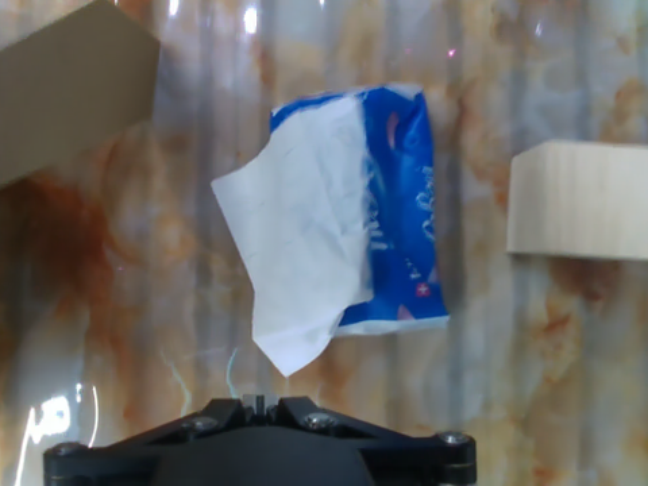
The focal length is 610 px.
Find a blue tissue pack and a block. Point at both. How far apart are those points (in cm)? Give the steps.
Blue tissue pack: pixel (404, 308), depth ≈ 33.9 cm
Block: pixel (583, 182), depth ≈ 32.8 cm
Difference across the image ≈ 11.6 cm
Depth difference = 33.9 - 32.8 = 1.1 cm
Total distance = √(difference across the image² + depth difference²) = √(11.6² + 1.1²) = 11.7 cm
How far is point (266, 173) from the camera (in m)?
0.374
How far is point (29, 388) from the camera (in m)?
0.389
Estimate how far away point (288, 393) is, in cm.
38.3
